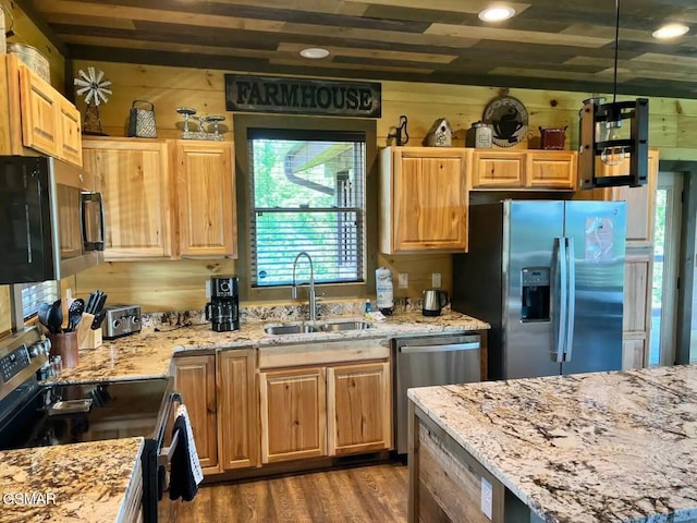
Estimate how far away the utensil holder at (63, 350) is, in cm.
240.6
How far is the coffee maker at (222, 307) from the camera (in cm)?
319.9
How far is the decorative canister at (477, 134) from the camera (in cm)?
366.8
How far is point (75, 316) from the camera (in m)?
2.48
